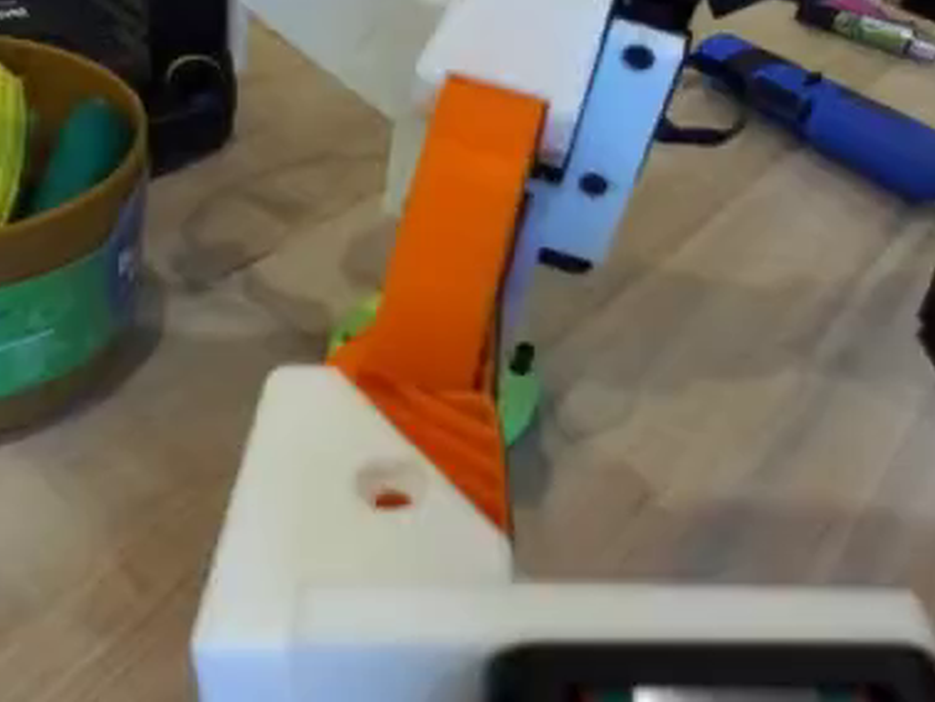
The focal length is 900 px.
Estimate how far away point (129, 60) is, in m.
0.432
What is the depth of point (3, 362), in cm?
29.8
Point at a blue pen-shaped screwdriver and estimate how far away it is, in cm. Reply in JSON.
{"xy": [852, 129], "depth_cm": 58.7}
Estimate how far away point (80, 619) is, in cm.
28.1
